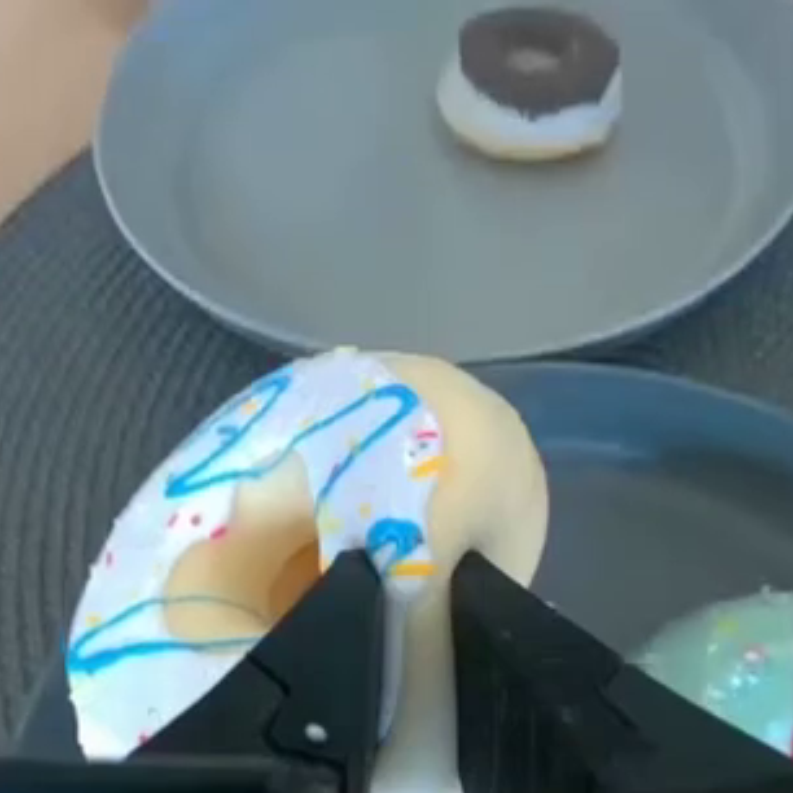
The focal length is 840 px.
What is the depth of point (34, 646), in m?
0.183
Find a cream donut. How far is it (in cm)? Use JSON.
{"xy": [366, 452], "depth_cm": 11.8}
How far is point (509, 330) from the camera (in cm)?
20.5
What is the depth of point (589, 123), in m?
0.224
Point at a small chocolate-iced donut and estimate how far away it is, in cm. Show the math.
Location: (532, 76)
Opposite edges: (439, 84), (620, 84)
Size in the image = 620 - 439 = 181 px
True size ≈ 4.8 cm
Distance = focal length × true size / size in the image = 840 × 4.8 / 181 = 22.3 cm
